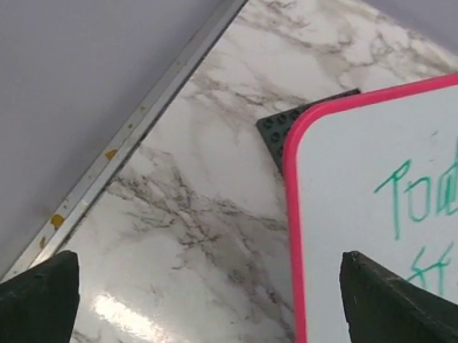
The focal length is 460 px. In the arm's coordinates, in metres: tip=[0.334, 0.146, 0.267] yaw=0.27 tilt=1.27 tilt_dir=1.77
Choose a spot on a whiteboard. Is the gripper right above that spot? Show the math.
Whiteboard: pixel (457, 179)
Spot straight below the gripper: (154, 338)
Offset right in the image ~ 0.172 m
Offset up in the image ~ 0.082 m
Image right, in the arm's axes = (cos(yaw), sin(yaw)) = (cos(0.27), sin(0.27)) = (0.964, 0.267)
Image up, in the arm's axes = (-sin(yaw), cos(yaw)) = (-0.267, 0.964)
Move = offset right * image right + offset up * image up = 0.172 * (0.964, 0.267) + 0.082 * (-0.267, 0.964) = (0.144, 0.125) m
Target = tip + move = (0.334, 0.146) + (0.144, 0.125) = (0.478, 0.271) m
Distance to move = sqrt(0.144**2 + 0.125**2) = 0.191 m
Lined up (within 0.02 m)? 0.191 >= 0.02, so no
